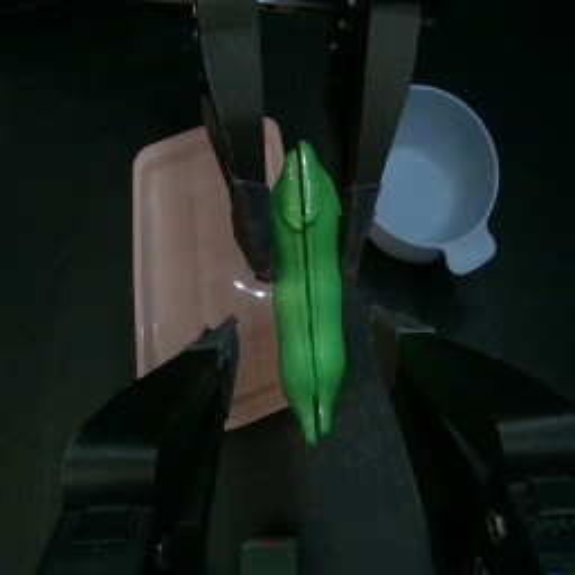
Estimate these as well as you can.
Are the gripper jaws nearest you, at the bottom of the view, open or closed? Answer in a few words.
They are open

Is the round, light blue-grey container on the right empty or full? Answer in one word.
empty

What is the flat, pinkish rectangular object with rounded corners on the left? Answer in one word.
tray

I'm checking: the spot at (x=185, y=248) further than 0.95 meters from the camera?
no

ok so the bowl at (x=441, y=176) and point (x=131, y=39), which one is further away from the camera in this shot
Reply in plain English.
Comparing how far the bowl at (x=441, y=176) and point (x=131, y=39) are from the camera, the farther is point (x=131, y=39).

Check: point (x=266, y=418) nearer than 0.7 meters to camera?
yes

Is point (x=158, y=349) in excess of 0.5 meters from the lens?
no

